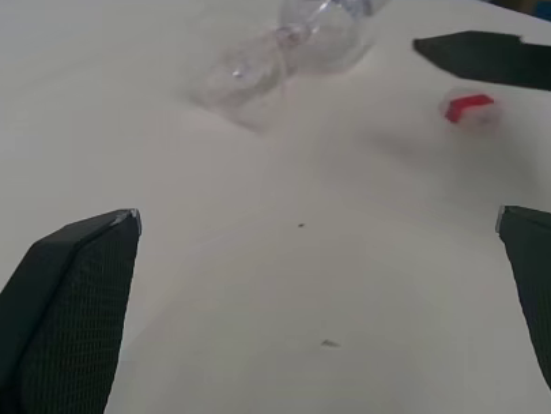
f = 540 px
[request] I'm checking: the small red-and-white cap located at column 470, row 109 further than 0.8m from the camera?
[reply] no
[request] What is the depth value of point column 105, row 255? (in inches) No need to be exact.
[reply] The camera is 3in from point column 105, row 255.
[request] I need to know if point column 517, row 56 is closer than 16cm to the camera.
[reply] no
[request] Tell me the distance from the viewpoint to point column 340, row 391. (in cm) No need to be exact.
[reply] Around 19cm.
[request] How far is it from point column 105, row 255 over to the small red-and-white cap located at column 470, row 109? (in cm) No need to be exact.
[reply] Best guess: 31cm.
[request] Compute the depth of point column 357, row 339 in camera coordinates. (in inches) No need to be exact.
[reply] Estimated at 8in.
